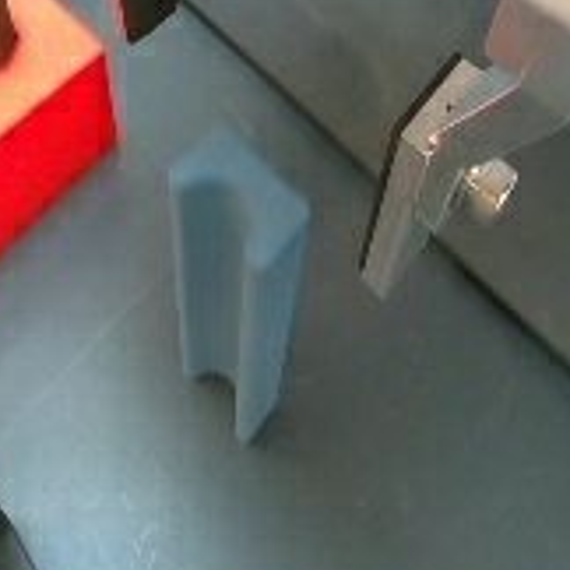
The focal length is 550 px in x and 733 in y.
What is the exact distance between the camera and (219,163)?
16.3 cm

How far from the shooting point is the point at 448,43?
10.61 inches

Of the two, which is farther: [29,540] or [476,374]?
[476,374]

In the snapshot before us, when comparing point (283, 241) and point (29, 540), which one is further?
point (29, 540)

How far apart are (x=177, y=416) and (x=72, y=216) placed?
99 mm

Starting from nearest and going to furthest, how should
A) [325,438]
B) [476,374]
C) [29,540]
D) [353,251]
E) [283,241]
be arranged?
1. [283,241]
2. [29,540]
3. [325,438]
4. [476,374]
5. [353,251]

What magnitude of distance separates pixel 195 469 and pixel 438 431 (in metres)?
0.104

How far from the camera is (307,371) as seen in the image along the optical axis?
25.1cm

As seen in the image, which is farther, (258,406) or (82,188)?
(82,188)

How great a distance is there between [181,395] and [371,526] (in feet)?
0.285

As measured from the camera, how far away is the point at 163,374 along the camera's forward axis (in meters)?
0.242

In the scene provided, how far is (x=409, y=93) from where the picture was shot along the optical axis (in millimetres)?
280

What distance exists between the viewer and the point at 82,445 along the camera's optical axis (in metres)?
0.225

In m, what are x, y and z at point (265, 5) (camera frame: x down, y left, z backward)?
(-0.123, 0.011, -0.313)

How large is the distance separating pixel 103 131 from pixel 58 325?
8.3 cm

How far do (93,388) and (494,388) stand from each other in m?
0.177

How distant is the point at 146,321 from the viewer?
251 mm

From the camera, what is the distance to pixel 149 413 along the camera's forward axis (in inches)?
9.21

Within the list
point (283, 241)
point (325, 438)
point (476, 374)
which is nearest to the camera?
point (283, 241)

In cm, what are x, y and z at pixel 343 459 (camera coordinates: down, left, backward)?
(5.4, -2.3, -23.7)

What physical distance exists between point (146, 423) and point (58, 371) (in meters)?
0.044

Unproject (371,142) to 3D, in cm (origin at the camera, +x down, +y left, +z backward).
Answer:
(-5.7, -4.5, -29.1)

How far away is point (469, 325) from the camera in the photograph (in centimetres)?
27.0
